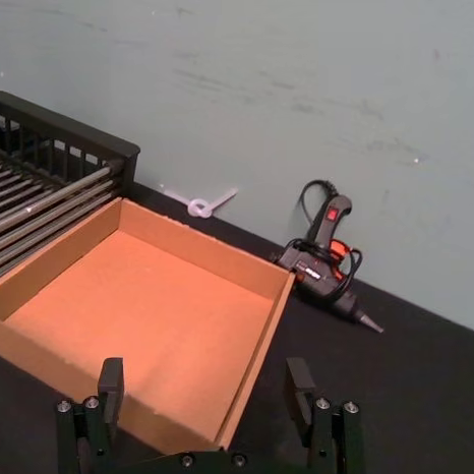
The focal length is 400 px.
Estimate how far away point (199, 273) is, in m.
0.422
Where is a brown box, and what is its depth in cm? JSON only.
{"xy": [132, 285], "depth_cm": 38.4}
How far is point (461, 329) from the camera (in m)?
0.445
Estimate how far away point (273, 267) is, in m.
0.397
